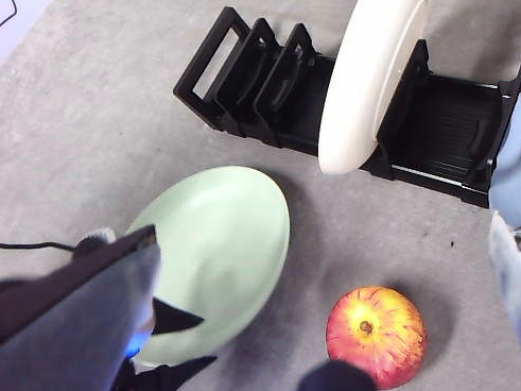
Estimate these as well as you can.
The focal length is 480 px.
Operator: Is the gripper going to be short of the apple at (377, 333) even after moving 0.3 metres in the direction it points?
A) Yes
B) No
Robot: B)
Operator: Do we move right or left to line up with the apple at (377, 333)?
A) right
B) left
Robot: A)
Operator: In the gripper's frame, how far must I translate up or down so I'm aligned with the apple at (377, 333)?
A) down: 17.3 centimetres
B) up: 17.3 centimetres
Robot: A)
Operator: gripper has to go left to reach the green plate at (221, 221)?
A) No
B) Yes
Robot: B)
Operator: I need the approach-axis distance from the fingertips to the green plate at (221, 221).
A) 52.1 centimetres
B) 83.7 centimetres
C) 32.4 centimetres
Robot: C)
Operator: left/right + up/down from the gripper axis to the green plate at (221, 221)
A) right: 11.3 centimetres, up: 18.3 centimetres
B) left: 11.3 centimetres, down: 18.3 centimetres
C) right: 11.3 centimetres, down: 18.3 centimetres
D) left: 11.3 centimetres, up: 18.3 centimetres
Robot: B)
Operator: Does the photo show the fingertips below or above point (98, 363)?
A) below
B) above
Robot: B)
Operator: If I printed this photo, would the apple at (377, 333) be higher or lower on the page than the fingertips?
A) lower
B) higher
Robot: A)
